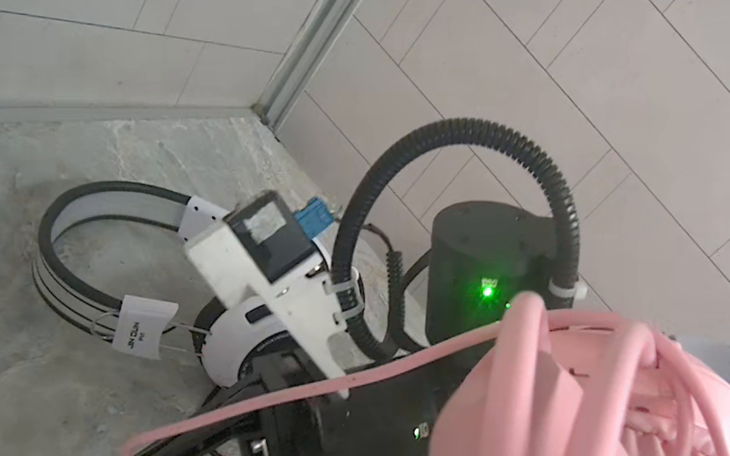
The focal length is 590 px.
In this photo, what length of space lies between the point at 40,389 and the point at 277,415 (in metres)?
0.236

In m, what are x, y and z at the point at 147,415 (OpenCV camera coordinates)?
(-0.153, 0.132, 0.455)

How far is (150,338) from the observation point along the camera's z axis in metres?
0.454

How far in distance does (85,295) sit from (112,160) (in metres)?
0.219

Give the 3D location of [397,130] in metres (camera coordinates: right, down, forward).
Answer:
(0.052, -0.118, 0.845)

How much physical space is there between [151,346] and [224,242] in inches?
8.90

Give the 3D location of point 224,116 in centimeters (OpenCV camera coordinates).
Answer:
(-16.6, -12.3, 82.0)

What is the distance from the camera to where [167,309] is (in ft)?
1.474

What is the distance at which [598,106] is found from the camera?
0.708 m

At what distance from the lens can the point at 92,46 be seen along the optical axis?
65.8cm

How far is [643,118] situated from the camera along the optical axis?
26.92 inches

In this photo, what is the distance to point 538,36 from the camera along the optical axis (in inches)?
28.82

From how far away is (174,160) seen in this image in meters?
0.689

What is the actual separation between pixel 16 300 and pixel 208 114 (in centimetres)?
37.1

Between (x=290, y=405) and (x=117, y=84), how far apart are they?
532mm

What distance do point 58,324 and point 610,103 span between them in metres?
0.602

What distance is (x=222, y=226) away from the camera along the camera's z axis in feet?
0.873

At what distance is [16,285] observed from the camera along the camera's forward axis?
1.564 ft
